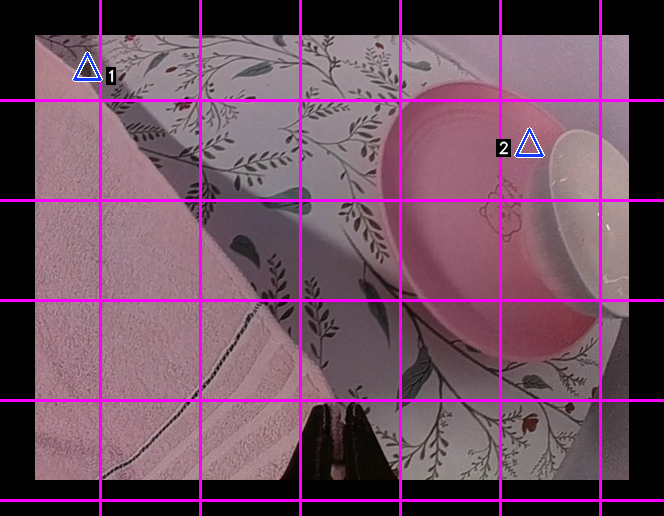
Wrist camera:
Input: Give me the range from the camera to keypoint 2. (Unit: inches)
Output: 8
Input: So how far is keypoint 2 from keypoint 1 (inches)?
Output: 16
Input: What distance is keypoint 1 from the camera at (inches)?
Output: 8
